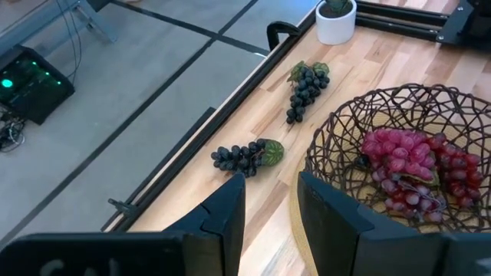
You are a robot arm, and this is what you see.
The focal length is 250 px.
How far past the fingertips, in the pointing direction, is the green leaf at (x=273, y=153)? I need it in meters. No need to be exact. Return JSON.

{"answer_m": 0.35}

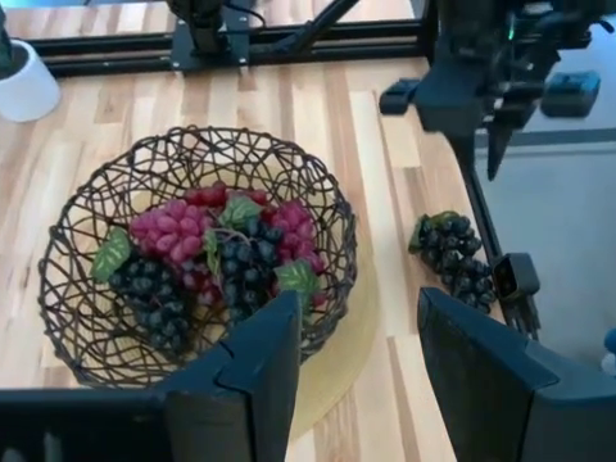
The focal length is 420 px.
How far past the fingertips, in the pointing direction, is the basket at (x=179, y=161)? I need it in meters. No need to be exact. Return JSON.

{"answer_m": 0.40}

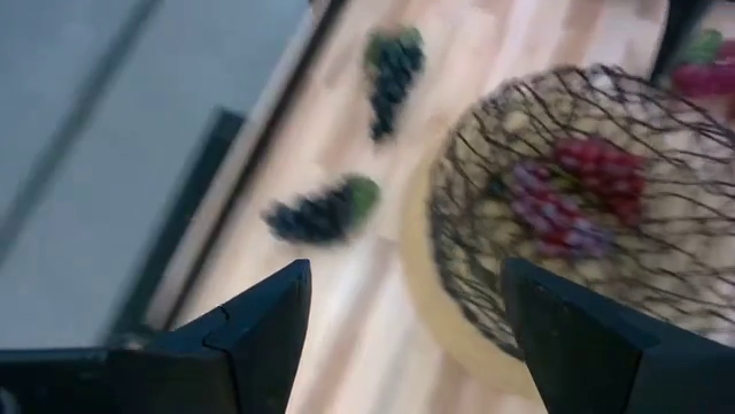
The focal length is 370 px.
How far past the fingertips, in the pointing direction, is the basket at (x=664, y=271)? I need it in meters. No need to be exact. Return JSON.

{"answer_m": 0.27}

